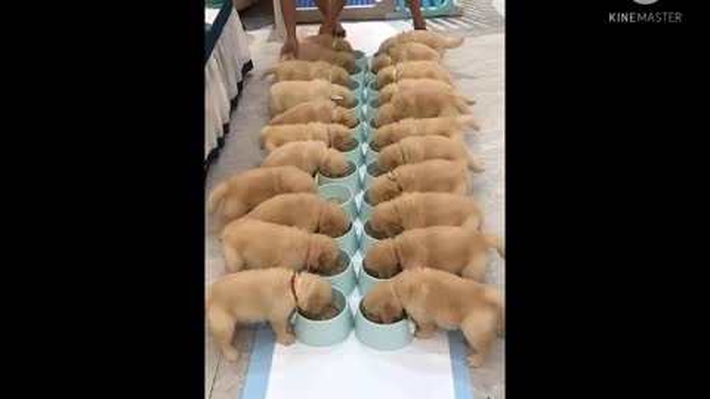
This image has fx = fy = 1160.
Operator: Compute the depth of the teal plastic bowl at (326, 327) in camera coordinates. No need to be exact. Answer in a sentence.
Robot: Its depth is about 3.2 m.
Operator: Tell me which of the spot at (422, 148) and the puppy eating from bowl at (441, 306) is more distant from the lens. Tell me briefly.
Robot: Probably the spot at (422, 148).
Operator: How far off is the puppy eating from bowl at (441, 306) from the teal plastic bowl at (326, 327)? No need to be exact. Tell me briefly.
Robot: Around 0.3 m.
Operator: How far away does the spot at (435, 136) sit from the point where this was shot? No need to be exact. Tell me briefly.
Robot: Depth: 3.8 m.
